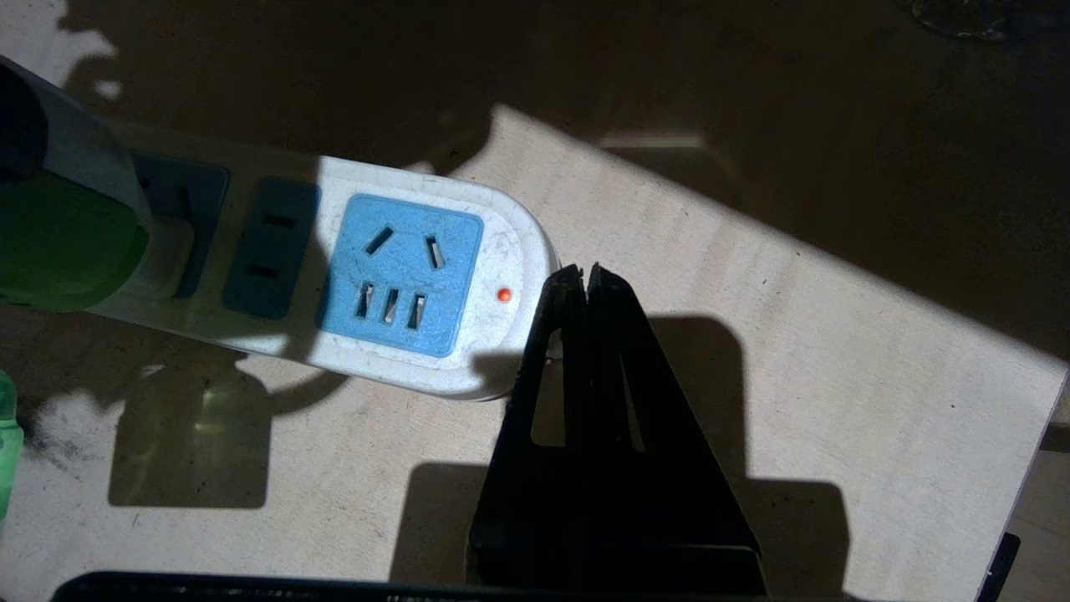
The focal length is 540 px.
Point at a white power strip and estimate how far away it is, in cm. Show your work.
Pixel: (473, 370)
Endpoints: (303, 362), (344, 159)
Apparent span = √((344 − 303)² + (362 − 159)²) = 207 px
True span ≈ 5.0 cm
Depth = focal length × true span ÷ apparent span = 540 × 5.0 ÷ 207 = 13.0 cm
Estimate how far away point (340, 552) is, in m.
0.149
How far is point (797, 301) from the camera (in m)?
0.147
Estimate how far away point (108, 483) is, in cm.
16.4
